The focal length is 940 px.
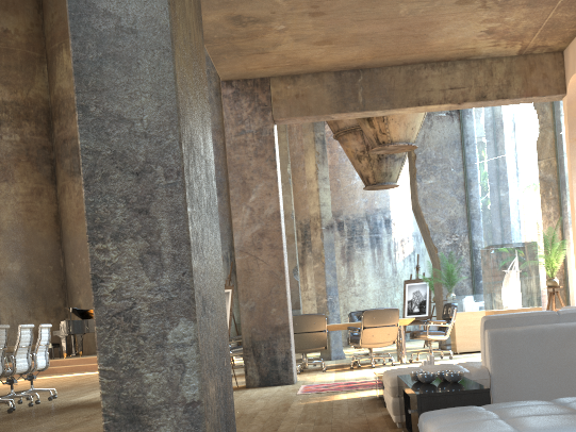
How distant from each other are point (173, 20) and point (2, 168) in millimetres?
23294

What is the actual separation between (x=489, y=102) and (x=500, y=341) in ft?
20.3

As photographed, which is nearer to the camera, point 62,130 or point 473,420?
point 473,420

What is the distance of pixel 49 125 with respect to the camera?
2774 cm

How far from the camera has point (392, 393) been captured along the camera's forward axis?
20.4 feet

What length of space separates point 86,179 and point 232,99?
798 centimetres

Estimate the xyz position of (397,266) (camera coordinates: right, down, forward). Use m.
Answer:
(2.98, 1.38, 25.41)

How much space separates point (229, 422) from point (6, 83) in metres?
23.7

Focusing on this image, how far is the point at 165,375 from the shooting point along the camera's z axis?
401 cm

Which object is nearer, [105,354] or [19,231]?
[105,354]

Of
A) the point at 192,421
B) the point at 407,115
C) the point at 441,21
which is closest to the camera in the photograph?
the point at 192,421

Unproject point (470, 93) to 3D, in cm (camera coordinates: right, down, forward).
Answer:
(226, -150, 1185)

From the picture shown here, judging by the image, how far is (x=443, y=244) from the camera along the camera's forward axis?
18088mm

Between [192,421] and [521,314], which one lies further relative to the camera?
[521,314]

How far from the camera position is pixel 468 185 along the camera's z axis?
26.7m

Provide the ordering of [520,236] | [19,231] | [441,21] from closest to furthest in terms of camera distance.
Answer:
[441,21], [19,231], [520,236]

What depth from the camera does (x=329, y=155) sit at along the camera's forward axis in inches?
1002

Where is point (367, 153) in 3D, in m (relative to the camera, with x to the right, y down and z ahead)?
(1.76, -1.34, 20.84)

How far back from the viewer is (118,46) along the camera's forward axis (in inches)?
165

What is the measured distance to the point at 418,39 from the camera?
1090 centimetres

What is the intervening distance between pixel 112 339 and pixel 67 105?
2343 centimetres

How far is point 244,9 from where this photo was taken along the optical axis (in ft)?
31.0

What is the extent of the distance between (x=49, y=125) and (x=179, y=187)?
969 inches
